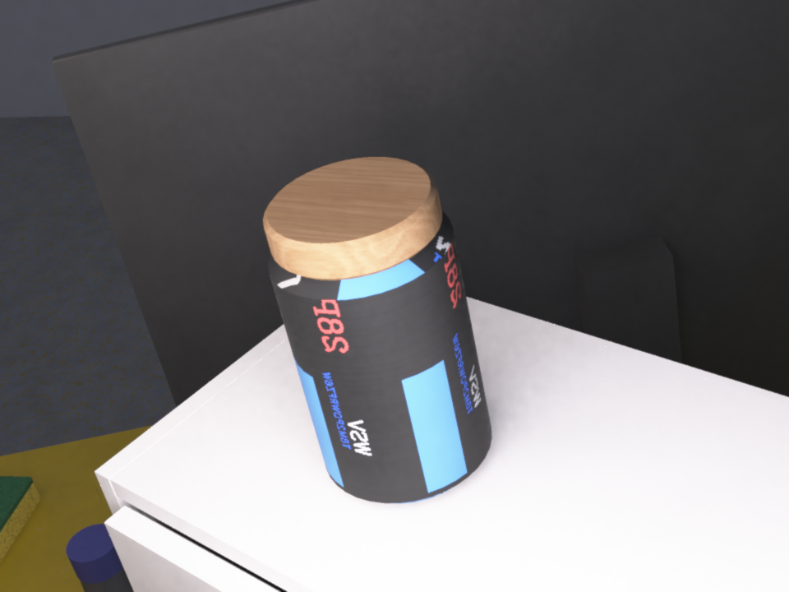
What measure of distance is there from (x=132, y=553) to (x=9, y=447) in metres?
2.259

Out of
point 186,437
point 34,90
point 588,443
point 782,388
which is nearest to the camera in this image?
point 588,443

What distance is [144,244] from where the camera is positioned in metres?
0.744

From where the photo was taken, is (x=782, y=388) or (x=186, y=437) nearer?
(x=186, y=437)

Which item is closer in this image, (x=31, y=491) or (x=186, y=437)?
(x=186, y=437)

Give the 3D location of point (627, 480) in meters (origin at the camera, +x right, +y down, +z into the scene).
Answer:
(0.088, 0.070, 0.484)

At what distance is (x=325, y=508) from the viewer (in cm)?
50.4

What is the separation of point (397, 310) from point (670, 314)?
387 millimetres

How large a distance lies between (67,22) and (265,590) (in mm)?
3639

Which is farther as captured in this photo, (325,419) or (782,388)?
(782,388)

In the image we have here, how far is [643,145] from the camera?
755 millimetres

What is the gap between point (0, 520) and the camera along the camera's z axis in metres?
1.083

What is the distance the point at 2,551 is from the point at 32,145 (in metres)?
3.057

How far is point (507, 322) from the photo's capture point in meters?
0.583

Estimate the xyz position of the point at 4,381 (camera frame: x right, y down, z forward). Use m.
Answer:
(-0.878, 0.193, 2.889)

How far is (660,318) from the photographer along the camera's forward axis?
0.791 metres

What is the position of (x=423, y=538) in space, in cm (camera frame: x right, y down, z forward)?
(1.1, 9.1, 47.9)

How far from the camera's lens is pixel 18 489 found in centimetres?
111.4

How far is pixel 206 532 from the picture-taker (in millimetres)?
505

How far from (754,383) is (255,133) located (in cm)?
38.3

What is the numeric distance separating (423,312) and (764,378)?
1.579ft

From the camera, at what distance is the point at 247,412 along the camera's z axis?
565 millimetres

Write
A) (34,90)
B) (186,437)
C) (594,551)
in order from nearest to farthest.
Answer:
(594,551) → (186,437) → (34,90)
